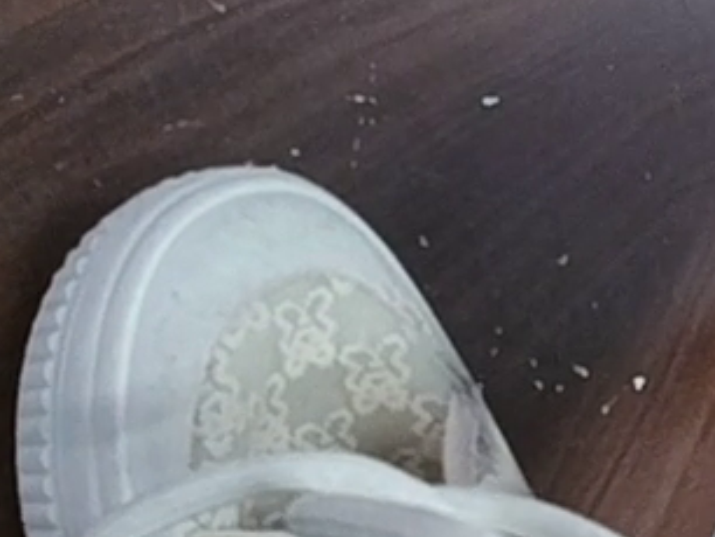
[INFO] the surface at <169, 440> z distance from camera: 120 mm
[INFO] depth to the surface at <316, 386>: 149 mm
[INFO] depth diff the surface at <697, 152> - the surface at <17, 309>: 210 mm
